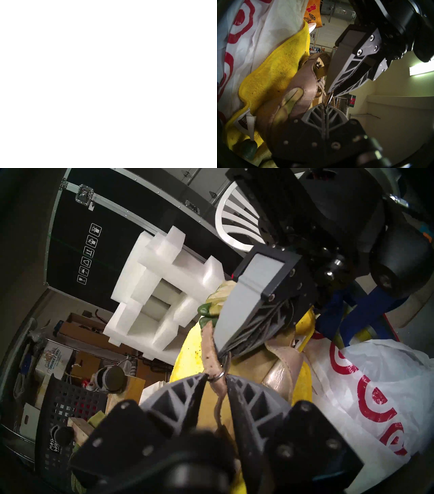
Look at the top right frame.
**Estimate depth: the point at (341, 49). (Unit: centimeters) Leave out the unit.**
8.8

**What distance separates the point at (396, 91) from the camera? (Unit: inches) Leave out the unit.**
78.6

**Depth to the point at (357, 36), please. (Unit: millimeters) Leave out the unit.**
80

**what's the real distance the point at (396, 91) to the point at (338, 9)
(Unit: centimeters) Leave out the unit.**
338.3

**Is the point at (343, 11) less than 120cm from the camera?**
nope

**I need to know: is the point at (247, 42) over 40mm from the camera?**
yep

